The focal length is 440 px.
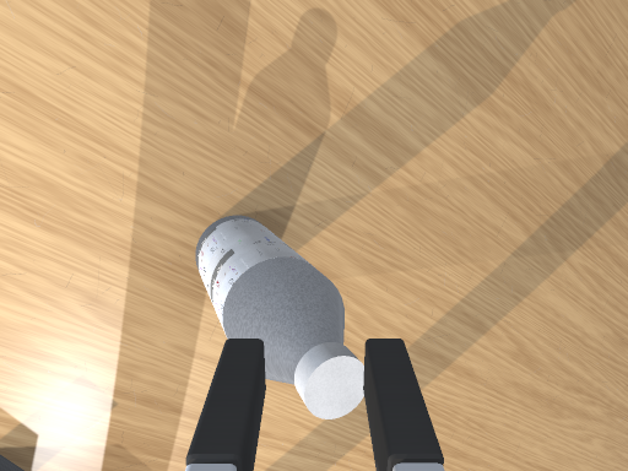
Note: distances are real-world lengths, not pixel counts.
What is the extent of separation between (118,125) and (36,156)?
5.9 cm

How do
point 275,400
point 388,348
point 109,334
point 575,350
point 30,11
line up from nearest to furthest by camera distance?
point 388,348 → point 30,11 → point 109,334 → point 275,400 → point 575,350

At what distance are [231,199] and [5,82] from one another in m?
0.170

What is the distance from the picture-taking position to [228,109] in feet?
1.149

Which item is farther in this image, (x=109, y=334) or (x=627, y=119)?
(x=627, y=119)

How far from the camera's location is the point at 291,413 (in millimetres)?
440

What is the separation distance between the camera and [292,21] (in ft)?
1.155

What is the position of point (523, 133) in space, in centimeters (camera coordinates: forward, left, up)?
(46.3, -21.8, 10.7)

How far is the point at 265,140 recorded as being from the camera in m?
0.367

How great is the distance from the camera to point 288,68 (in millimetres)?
360

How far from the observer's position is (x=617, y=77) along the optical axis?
1.620 ft

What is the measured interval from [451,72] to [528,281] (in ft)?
0.851

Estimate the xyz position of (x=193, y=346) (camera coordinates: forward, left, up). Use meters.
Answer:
(0.386, 0.105, -0.096)

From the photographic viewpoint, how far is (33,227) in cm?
32.0

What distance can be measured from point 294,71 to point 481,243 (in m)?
0.268

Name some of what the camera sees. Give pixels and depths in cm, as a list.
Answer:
- bottle [281, 312]: 21.8 cm

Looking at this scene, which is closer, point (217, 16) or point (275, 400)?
point (217, 16)

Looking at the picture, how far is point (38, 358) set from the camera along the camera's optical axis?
1.123ft
